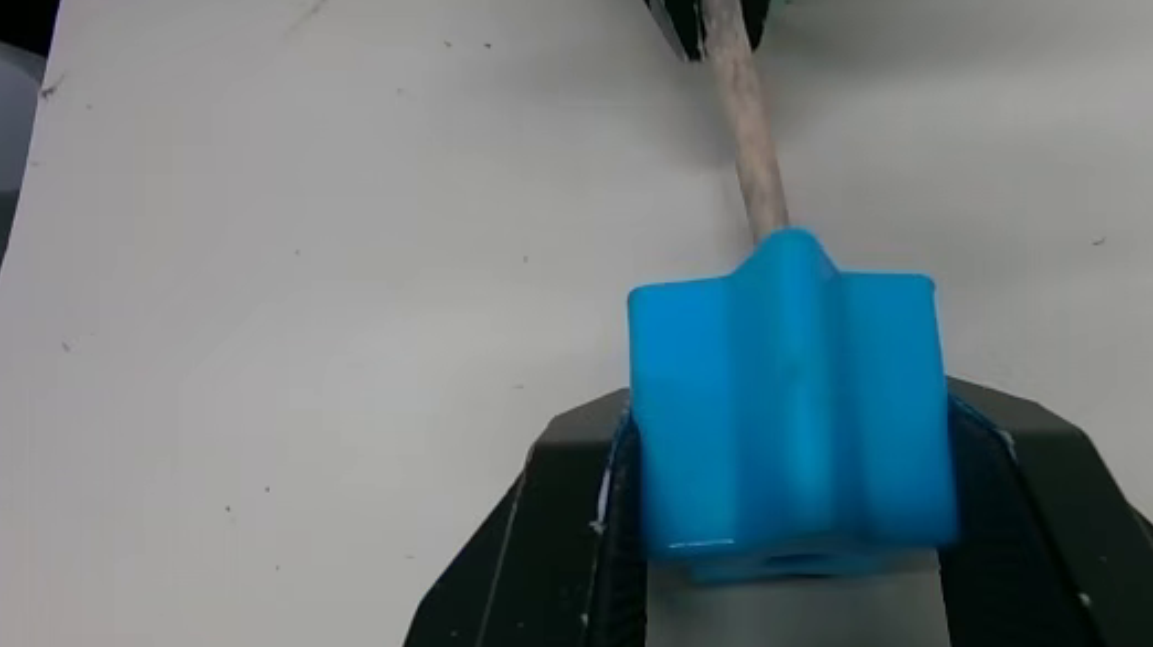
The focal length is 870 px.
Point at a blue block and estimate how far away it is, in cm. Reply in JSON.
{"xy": [785, 374], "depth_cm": 7.7}
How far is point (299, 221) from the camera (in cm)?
11.8
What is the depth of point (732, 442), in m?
0.08
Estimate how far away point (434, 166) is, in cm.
12.0
